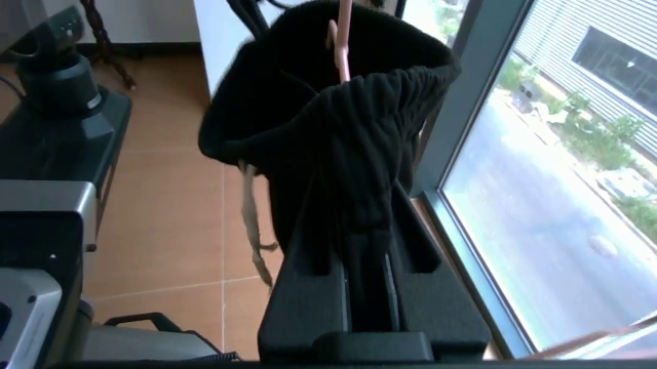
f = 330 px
**Question:** Now determine: the point at x=61, y=179 or the point at x=100, y=110, which is farther from the camera?
**Answer:** The point at x=100, y=110.

**Question:** Now determine: the point at x=190, y=251 or the point at x=65, y=163, which is farther from the camera?
**Answer:** The point at x=190, y=251.

**Question:** Now determine: the point at x=104, y=284 or the point at x=128, y=346, which is farther from the camera?
**Answer:** The point at x=104, y=284.

